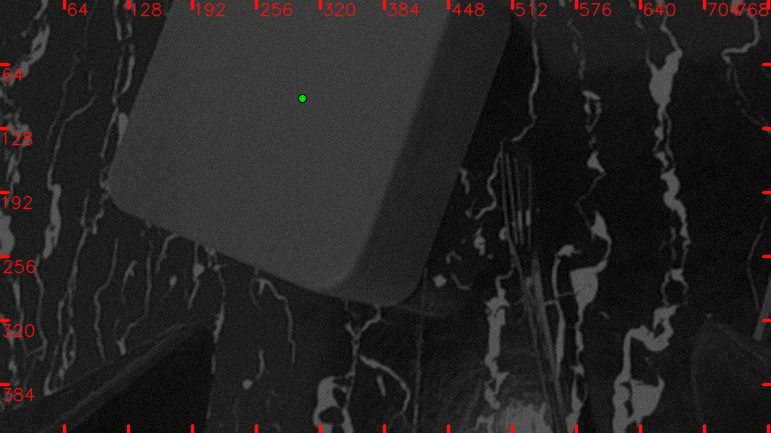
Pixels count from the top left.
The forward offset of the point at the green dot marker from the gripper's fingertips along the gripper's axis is 0.251 m.
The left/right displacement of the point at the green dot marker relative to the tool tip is 0.077 m left.
